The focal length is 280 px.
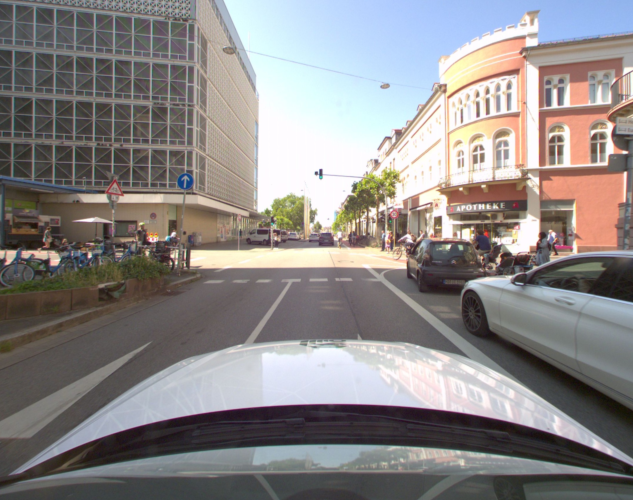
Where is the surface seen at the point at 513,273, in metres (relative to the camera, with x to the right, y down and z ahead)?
(2.34, 0.27, 3.36)

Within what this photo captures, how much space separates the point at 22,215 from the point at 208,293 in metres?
23.7

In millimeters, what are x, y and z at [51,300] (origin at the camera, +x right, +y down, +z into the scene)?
(-4775, 883, 5221)

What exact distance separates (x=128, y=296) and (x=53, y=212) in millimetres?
26543

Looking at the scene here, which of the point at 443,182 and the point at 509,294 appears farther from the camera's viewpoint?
the point at 443,182

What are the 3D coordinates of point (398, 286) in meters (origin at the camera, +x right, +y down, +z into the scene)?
(2.39, 1.03, 8.25)

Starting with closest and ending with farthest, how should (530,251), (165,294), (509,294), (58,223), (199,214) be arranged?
(509,294) → (165,294) → (530,251) → (58,223) → (199,214)

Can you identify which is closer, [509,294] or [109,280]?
[509,294]

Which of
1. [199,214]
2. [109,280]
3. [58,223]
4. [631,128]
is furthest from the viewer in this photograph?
[199,214]

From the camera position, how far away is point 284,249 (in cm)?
2635

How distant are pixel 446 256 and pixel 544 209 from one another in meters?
17.3

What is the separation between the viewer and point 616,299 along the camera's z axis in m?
2.41

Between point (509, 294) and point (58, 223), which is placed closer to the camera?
point (509, 294)

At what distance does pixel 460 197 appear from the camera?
71.8ft

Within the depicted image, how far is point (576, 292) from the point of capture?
277 cm

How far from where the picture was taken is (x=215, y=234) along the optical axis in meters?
35.5

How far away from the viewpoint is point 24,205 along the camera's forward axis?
23.4m

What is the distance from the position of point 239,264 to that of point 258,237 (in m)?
19.7

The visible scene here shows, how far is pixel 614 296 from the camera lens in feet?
8.65

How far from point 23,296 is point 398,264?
1270 centimetres

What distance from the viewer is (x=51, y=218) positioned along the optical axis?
22.8 m

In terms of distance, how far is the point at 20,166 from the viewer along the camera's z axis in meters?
26.1

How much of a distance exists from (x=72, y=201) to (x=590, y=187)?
39.6m
